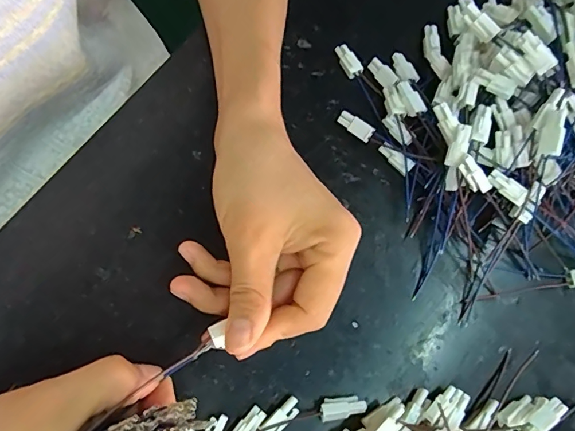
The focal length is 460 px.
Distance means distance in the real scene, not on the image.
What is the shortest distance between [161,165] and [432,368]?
0.208 meters

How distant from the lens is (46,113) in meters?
0.295

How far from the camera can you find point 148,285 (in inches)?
10.47

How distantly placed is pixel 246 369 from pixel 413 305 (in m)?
0.108

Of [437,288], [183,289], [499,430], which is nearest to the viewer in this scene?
[183,289]

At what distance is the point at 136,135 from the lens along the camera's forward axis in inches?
11.73

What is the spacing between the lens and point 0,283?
258 mm

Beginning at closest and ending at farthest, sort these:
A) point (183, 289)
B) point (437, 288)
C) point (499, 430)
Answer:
point (183, 289), point (499, 430), point (437, 288)

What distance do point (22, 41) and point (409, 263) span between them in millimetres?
251

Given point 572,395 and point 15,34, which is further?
point 572,395

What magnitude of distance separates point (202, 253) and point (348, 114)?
14.2cm

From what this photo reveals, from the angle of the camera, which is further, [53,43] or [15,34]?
[53,43]

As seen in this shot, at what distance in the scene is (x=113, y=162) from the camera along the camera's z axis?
29.2 centimetres

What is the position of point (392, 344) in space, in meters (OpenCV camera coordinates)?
(0.062, 0.076, 0.270)

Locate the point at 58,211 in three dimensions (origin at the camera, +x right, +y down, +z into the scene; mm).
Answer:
(-140, -2, 276)

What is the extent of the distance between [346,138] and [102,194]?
0.530ft

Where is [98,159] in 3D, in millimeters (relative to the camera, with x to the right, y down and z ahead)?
(-121, -36, 292)

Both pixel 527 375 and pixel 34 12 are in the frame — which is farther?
pixel 527 375

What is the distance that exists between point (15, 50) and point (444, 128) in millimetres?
243

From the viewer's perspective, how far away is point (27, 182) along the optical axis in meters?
0.323

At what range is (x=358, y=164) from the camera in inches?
12.07

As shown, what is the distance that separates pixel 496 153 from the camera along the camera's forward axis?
0.284 meters

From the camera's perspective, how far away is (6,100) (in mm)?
252
